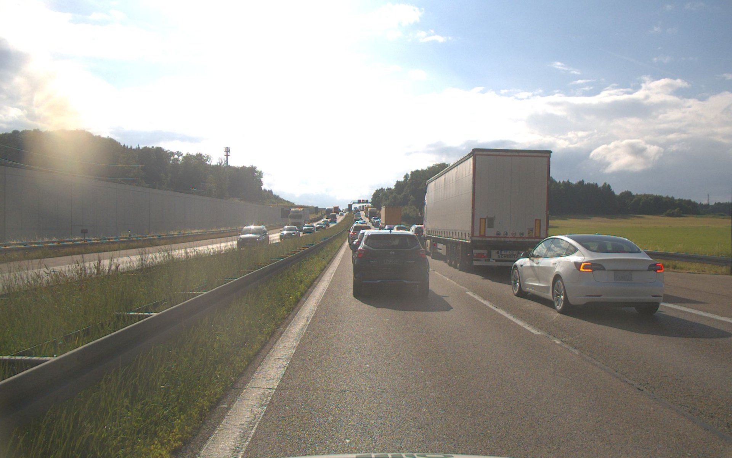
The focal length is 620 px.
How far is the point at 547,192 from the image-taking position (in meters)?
20.3

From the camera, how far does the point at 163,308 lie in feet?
19.8

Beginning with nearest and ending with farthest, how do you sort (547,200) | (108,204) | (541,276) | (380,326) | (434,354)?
(434,354)
(380,326)
(541,276)
(547,200)
(108,204)

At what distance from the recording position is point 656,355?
7.74 m

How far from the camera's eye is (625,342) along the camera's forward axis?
8.58 m

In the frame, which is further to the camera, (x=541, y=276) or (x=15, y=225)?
(x=15, y=225)

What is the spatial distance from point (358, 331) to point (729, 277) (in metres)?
17.5

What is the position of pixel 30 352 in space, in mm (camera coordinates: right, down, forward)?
(-2422, 857, 4365)

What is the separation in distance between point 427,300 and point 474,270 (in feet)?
33.0

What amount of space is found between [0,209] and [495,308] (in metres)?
41.5

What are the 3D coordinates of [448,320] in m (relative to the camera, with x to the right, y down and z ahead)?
(1.31, 1.54, 10.51)

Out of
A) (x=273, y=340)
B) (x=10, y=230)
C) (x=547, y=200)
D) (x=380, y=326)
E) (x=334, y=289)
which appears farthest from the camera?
(x=10, y=230)

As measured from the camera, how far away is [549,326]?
10010 millimetres

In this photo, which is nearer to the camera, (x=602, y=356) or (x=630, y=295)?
(x=602, y=356)

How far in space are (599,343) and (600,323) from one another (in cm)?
194

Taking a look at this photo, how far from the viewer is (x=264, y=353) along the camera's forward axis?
24.8 ft

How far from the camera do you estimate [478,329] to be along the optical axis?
31.1 feet

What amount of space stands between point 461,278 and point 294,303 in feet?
28.6

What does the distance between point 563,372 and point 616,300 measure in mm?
4673

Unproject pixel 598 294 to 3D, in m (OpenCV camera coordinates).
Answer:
(3.98, 1.17, 10.84)

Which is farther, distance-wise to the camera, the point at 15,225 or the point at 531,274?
the point at 15,225

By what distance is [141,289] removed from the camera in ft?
22.1

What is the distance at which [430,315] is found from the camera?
11.0m
